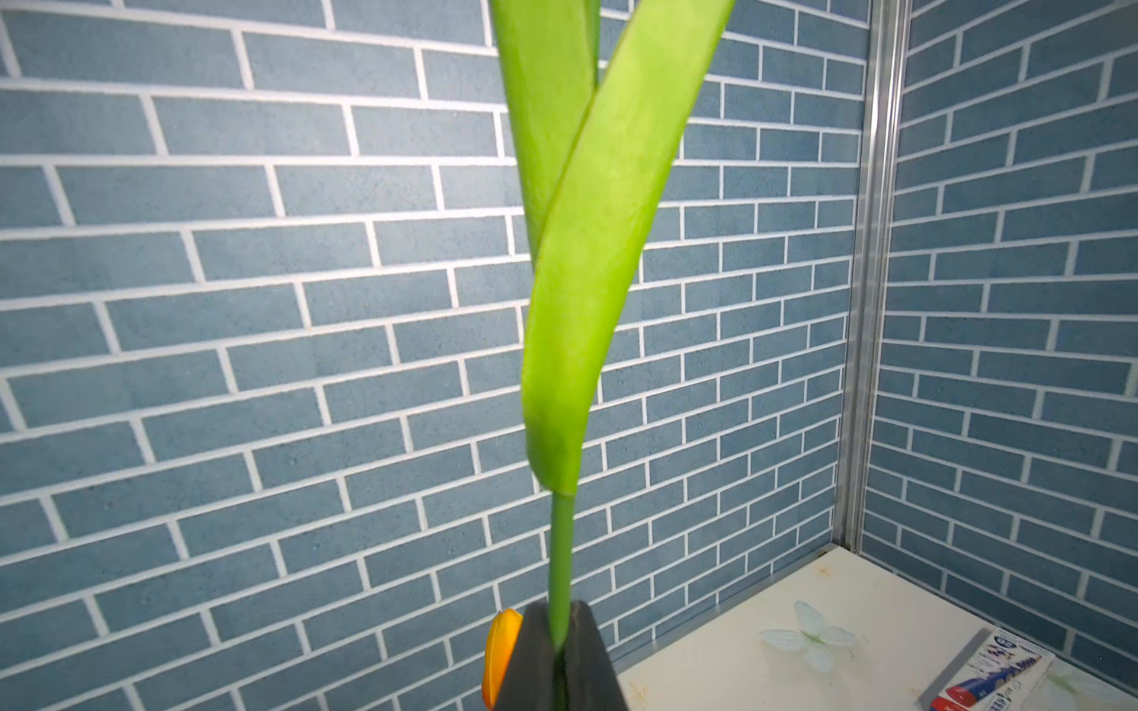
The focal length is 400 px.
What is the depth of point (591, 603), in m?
0.51
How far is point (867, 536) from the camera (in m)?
0.71
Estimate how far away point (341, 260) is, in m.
0.34
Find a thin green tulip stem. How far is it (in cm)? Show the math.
Location: (563, 502)
Edge pixels: (556, 654), (563, 495)
Span in the image = √((563 − 556)² + (654 − 495)²) = 159 px
Physical span ≈ 3.0 cm
Depth = focal length × physical span ÷ span in the image = 400 × 3.0 ÷ 159 = 7.5 cm
